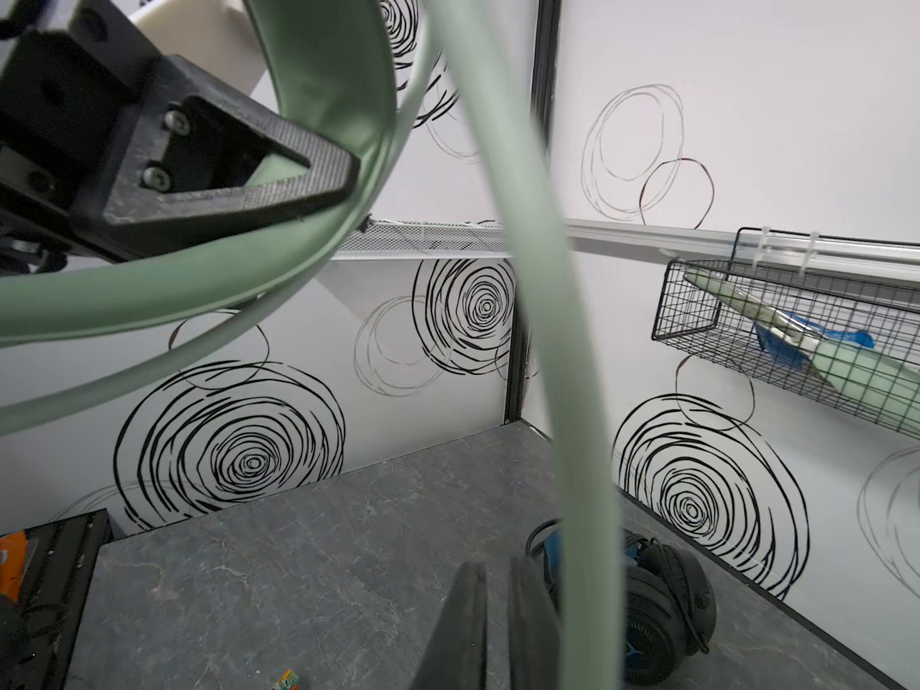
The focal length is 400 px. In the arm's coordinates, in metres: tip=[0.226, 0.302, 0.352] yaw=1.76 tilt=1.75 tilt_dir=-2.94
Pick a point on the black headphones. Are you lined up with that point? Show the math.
Black headphones: pixel (664, 611)
Spot straight below the gripper: below the picture
Offset right in the picture ≈ 0.189 m
Offset up in the picture ≈ 0.223 m
Picture right, in the arm's axes = (cos(yaw), sin(yaw)) = (cos(1.76), sin(1.76)) = (-0.188, 0.982)
Picture up, in the arm's axes = (-sin(yaw), cos(yaw)) = (-0.982, -0.188)
Move = offset right · picture right + offset up · picture up = 0.189 · (-0.188, 0.982) + 0.223 · (-0.982, -0.188) = (-0.255, 0.144) m
Target = tip + move = (0.226, 0.302) + (-0.255, 0.144) = (-0.029, 0.446) m
Distance to move = √((-0.255)² + 0.144²) = 0.293 m
Lined up (within 0.02 m)? 0.293 ≥ 0.02, so no
